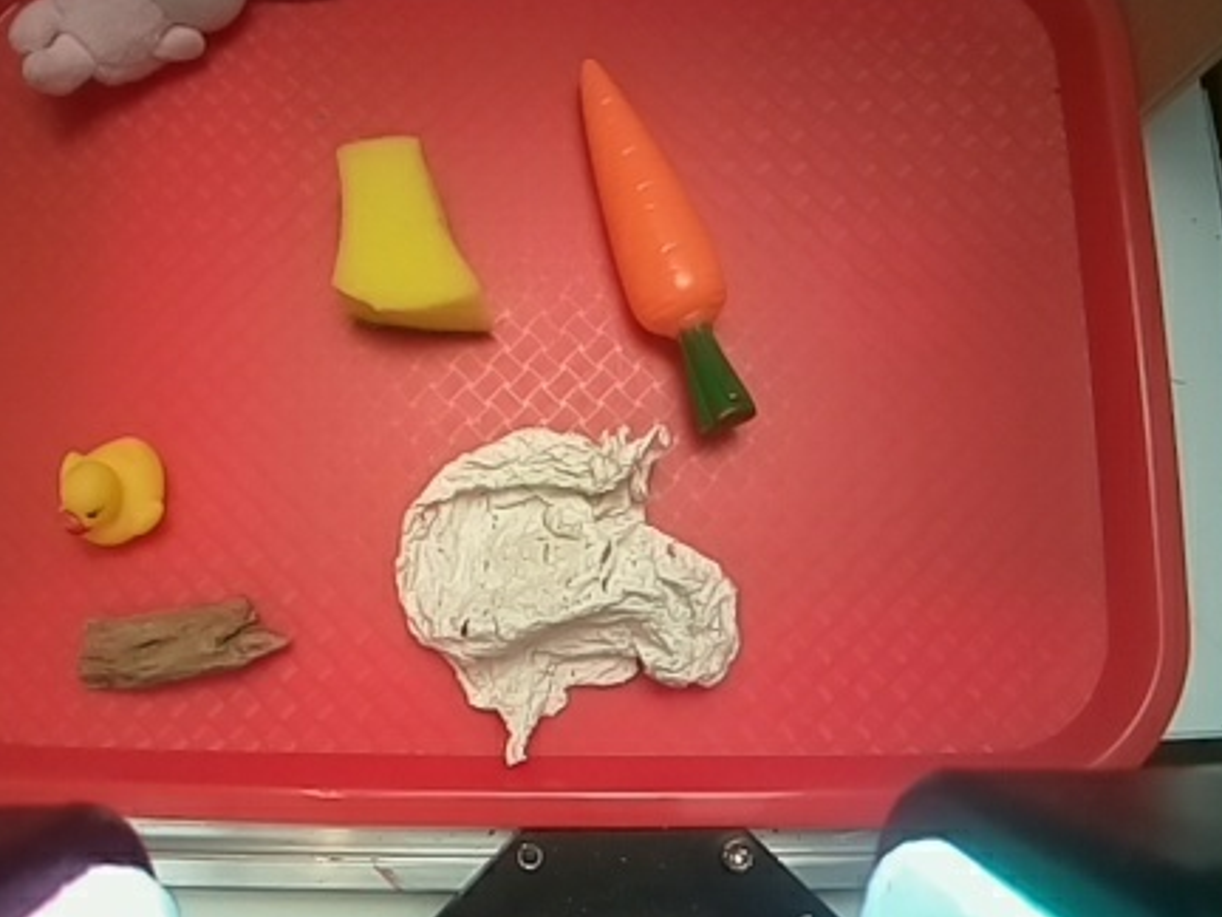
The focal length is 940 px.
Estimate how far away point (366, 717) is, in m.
0.295
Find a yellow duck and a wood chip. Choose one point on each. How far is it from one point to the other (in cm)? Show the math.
Yellow duck: at (111, 493), depth ≈ 29.3 cm
Wood chip: at (176, 649), depth ≈ 29.2 cm
Difference in the image plane ≈ 5.3 cm
Depth difference = 29.3 - 29.2 = 0.1 cm
Distance = √(difference in the image plane² + depth difference²) = √(5.3² + 0.1²) = 5.3 cm
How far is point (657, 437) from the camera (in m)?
0.298
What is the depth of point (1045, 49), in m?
0.315
